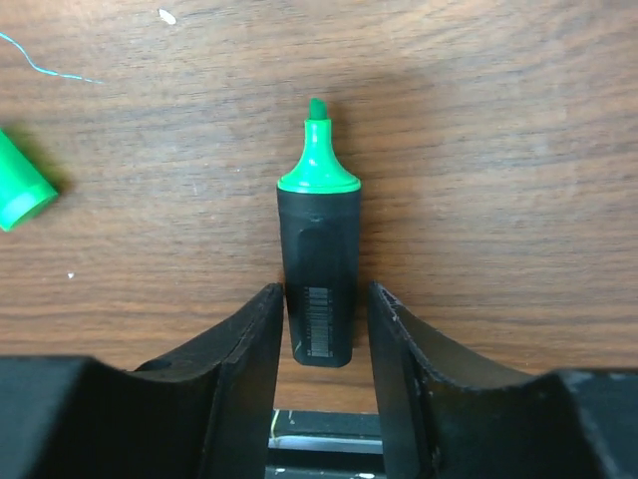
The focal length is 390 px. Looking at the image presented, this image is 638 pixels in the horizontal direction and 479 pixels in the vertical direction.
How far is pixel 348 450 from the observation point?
19.8 centimetres

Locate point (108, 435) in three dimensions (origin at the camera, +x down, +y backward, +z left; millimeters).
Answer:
(18, -38, 21)

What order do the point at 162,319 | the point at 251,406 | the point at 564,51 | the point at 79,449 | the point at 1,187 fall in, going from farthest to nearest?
the point at 162,319 > the point at 1,187 > the point at 564,51 > the point at 251,406 > the point at 79,449

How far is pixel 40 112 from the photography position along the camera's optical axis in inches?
5.40

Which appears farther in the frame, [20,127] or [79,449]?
[20,127]

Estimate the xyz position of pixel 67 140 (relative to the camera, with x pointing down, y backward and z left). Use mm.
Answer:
(-38, -140, 94)

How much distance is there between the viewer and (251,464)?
89mm

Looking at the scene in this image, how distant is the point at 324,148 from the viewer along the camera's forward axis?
0.388ft

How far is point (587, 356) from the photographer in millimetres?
152

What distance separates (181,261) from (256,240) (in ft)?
0.108

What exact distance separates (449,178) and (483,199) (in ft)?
0.046

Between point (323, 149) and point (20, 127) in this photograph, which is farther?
point (20, 127)

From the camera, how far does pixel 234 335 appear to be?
93 millimetres

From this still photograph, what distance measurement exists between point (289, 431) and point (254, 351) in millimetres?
128

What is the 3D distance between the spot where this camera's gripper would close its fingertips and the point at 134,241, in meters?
0.077

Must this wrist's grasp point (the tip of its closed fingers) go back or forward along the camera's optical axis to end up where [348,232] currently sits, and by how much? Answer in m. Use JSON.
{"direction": "back", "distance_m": 0.022}

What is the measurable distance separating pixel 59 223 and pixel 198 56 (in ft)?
0.292

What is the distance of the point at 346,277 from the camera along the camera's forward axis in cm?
13.6

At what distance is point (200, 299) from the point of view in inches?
6.36

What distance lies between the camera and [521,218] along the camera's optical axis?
133 millimetres

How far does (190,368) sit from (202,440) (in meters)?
0.016

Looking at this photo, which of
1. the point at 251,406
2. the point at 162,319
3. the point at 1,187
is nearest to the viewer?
the point at 251,406

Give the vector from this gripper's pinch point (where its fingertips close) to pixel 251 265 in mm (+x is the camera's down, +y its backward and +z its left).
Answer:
(-10, -3, 28)

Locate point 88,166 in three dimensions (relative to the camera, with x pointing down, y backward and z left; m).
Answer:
(-0.029, -0.144, 0.088)

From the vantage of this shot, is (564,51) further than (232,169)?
No

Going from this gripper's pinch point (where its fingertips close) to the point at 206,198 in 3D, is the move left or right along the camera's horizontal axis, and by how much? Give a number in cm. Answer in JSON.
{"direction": "left", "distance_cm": 4.2}

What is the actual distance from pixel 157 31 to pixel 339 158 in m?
0.070
